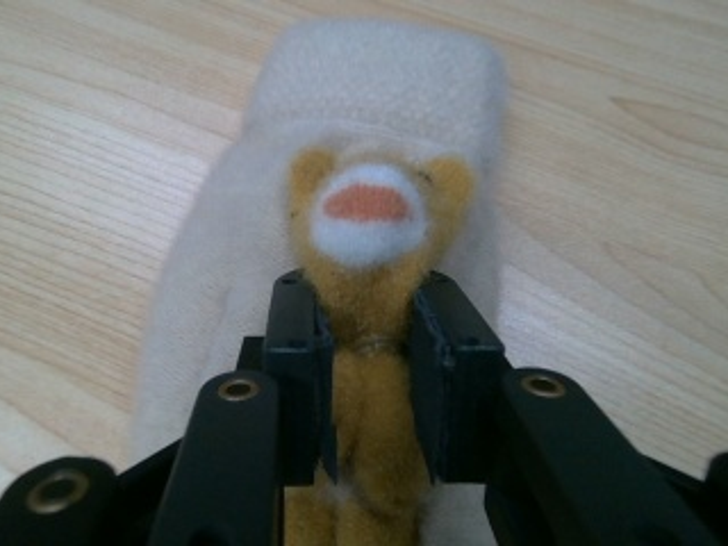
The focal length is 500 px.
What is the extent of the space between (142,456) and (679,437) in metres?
0.136

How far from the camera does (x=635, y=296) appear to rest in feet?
0.491

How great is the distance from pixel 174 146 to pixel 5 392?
8.6 cm

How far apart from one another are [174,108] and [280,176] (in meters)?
0.056

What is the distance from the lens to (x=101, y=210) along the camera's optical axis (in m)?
0.144

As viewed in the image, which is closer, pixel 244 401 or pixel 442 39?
pixel 244 401

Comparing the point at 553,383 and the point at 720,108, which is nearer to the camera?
the point at 553,383

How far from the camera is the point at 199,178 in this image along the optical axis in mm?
151

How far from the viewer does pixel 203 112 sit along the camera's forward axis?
15.9 centimetres

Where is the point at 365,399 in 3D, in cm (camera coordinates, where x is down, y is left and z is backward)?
(2.5, 0.0, -9.8)

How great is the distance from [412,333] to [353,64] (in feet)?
0.330

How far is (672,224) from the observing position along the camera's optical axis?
159mm

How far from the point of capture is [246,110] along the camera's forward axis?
0.526 ft

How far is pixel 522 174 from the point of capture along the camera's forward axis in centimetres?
16.1

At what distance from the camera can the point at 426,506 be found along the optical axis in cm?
9.9

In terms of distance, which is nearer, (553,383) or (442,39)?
(553,383)

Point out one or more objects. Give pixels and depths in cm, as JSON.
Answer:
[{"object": "table", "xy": [7, 171], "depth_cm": 14.5}]

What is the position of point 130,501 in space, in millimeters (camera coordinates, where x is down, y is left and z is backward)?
(29, 29, -59)
